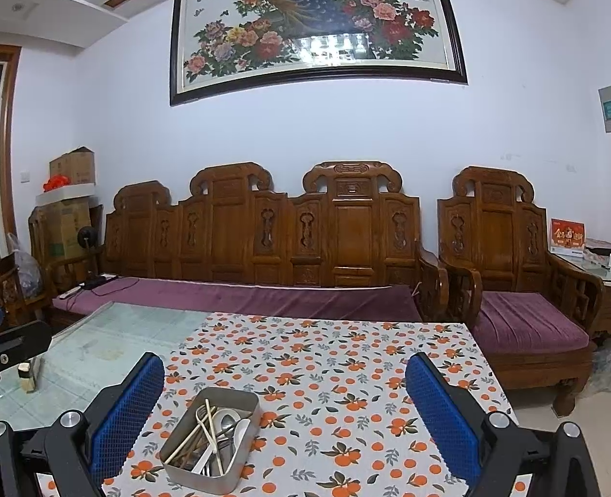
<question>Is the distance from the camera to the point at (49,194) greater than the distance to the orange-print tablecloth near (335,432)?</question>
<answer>Yes</answer>
